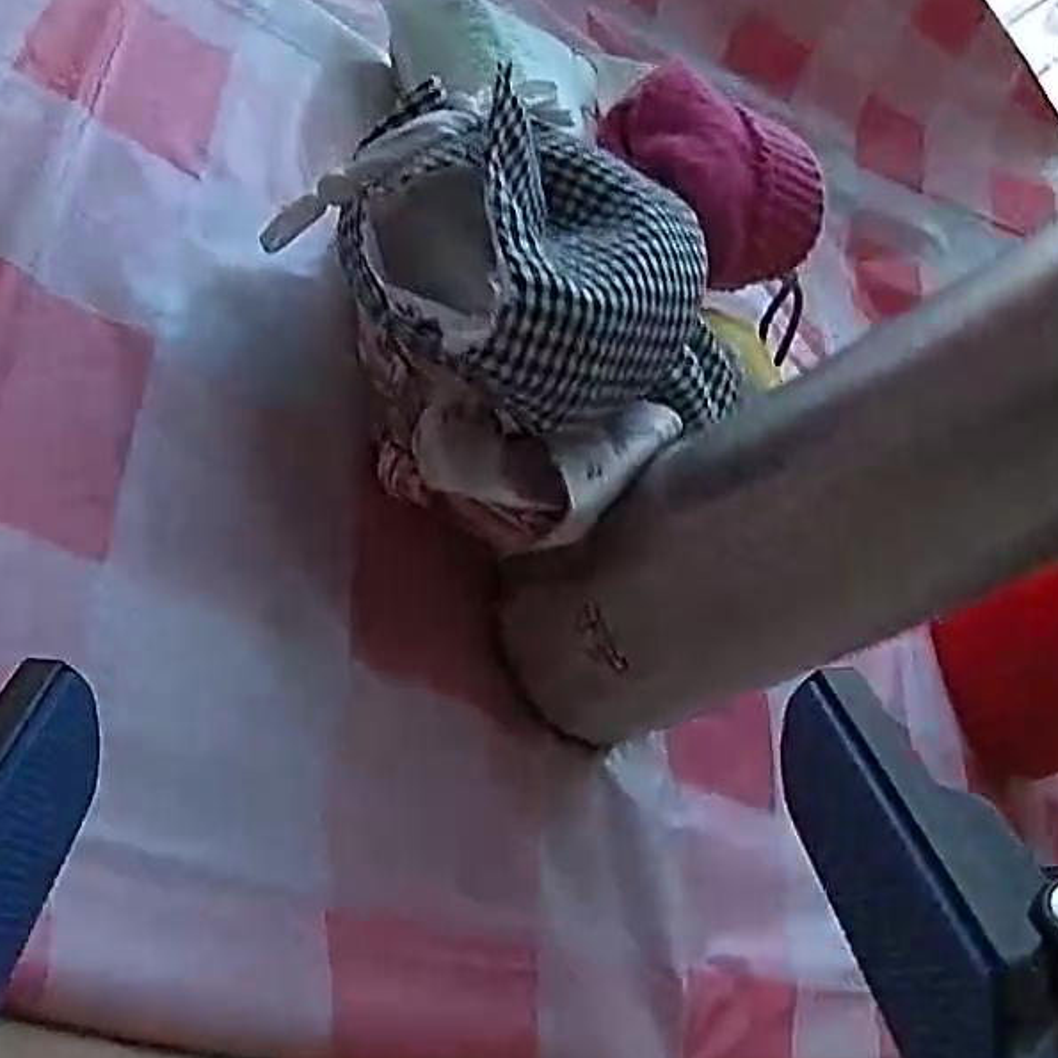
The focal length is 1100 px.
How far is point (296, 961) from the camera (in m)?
0.18
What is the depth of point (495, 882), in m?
0.22
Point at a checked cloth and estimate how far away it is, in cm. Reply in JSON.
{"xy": [546, 278], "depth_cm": 21.1}
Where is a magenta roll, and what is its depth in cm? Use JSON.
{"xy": [721, 169], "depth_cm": 32.6}
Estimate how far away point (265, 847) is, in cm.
19.0
